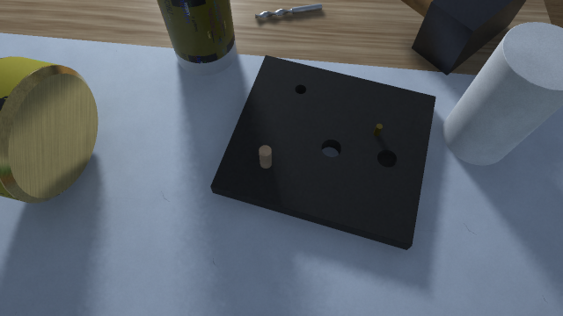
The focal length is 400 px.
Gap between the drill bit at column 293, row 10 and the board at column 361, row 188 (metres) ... 0.051
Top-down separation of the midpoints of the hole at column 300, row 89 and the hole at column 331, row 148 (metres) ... 0.054
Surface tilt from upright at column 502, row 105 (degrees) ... 0
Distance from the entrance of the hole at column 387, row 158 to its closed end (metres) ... 0.006
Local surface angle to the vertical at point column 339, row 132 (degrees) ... 90
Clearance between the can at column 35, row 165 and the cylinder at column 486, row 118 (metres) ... 0.245
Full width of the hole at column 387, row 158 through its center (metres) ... 0.013
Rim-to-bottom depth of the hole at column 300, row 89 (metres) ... 0.008
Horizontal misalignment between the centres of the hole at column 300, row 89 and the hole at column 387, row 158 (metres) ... 0.082
